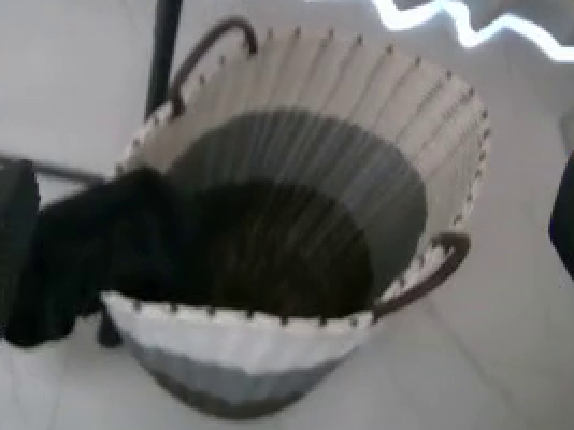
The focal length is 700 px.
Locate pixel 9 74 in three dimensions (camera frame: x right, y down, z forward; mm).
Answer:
(-508, -258, 1236)

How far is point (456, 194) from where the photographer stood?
0.829m

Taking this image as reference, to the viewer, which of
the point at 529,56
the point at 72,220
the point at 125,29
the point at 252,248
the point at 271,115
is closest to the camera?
the point at 72,220

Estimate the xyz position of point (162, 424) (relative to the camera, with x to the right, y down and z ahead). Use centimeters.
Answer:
(-18.1, 30.4, 100.5)

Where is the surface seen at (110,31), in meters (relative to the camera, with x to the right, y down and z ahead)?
(-0.347, -0.362, 1.340)

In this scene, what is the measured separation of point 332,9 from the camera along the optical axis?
152.7cm

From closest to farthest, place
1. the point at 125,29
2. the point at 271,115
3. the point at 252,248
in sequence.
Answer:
the point at 271,115 → the point at 252,248 → the point at 125,29

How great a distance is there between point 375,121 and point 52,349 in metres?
0.573

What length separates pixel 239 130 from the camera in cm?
93.1

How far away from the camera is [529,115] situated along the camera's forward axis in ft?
4.987

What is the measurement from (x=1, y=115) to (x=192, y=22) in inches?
17.25

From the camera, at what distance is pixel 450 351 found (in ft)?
3.917

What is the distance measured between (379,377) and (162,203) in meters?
0.589

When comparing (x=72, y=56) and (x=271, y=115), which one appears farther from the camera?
(x=72, y=56)

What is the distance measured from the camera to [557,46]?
1620 millimetres

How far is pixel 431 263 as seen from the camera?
71.2 cm

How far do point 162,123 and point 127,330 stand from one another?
214 mm

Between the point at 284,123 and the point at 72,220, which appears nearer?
the point at 72,220

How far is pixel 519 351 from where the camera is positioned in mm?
1236

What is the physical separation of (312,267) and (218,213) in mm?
182

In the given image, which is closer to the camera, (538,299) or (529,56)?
(538,299)

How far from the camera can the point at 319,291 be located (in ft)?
3.666

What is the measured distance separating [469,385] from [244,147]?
558 mm
